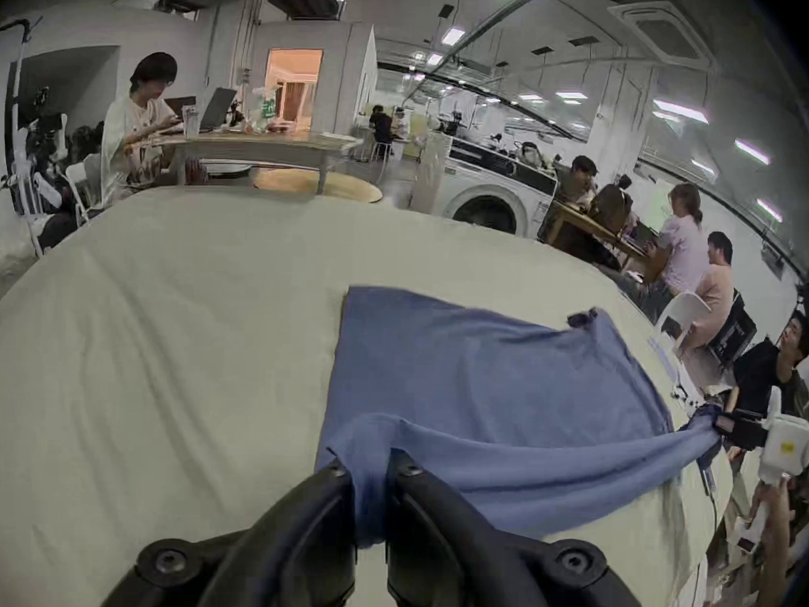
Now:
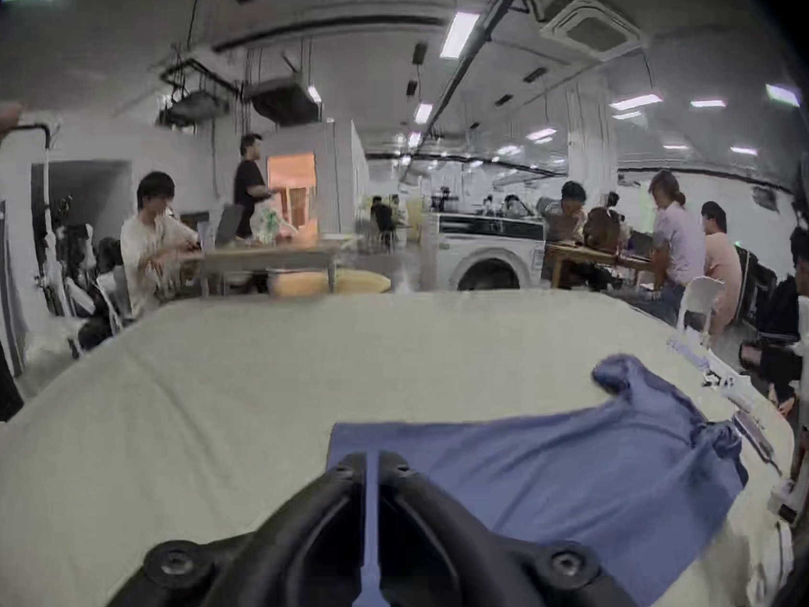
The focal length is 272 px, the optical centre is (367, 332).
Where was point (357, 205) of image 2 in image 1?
[358, 111]
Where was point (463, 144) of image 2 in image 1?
[485, 78]
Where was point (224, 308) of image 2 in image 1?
[201, 200]
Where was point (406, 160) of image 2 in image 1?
[420, 77]
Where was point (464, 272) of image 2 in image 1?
[464, 201]
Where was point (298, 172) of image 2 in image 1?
[301, 68]
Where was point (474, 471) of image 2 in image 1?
[471, 428]
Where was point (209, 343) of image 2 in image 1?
[181, 240]
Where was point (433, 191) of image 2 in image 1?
[442, 114]
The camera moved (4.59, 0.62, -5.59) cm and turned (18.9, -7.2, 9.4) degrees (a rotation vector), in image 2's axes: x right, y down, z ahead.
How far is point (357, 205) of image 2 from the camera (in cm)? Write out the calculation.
Same point in image 1: (358, 111)
Lens distortion: too large to triangulate
Depth by eye ≈ 590.0 cm
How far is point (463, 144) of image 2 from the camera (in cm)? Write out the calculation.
Same point in image 1: (485, 78)
Lens distortion: too large to triangulate
Depth by eye ≈ 607.2 cm
